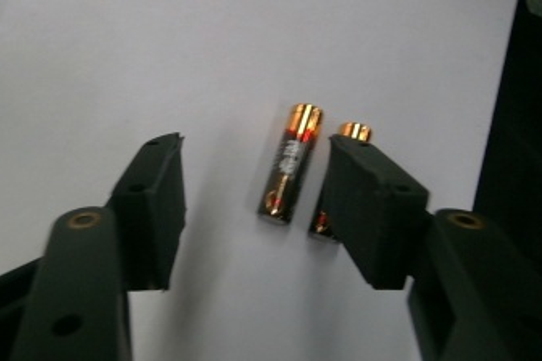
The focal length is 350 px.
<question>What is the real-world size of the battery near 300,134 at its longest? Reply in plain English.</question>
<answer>Measured along its longest side, the battery near 300,134 is about 50 mm.</answer>
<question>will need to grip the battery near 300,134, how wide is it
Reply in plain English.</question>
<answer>From the image, the width of the battery near 300,134 is estimated at 12 mm.</answer>
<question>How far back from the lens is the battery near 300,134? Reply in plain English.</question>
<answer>In camera coordinates, the battery near 300,134 has a depth of 139 mm.</answer>
